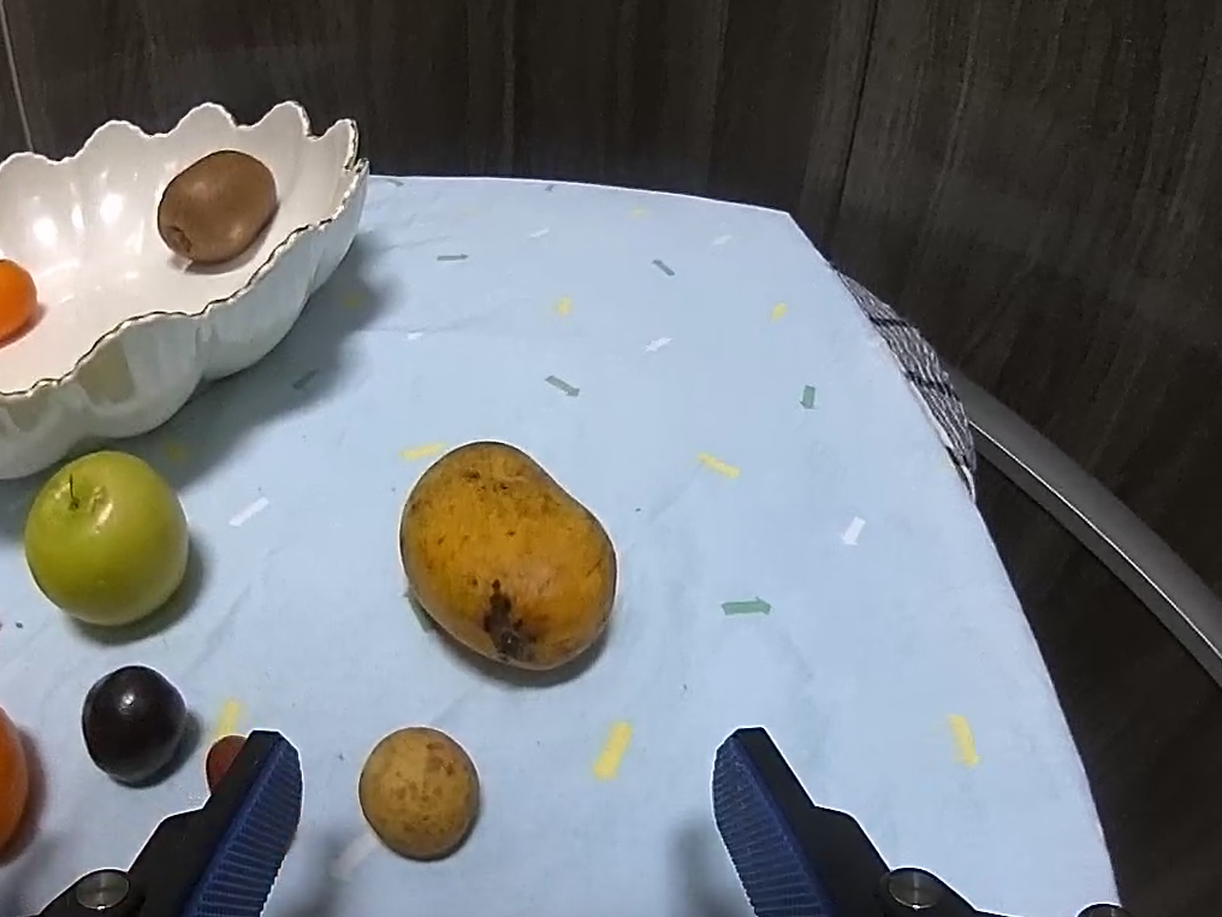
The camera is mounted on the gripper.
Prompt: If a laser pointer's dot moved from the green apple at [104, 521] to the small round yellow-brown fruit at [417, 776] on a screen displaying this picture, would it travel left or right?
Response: right

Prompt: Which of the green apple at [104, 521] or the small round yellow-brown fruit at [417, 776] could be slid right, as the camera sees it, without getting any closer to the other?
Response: the small round yellow-brown fruit

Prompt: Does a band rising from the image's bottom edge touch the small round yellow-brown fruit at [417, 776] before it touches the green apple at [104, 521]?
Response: yes

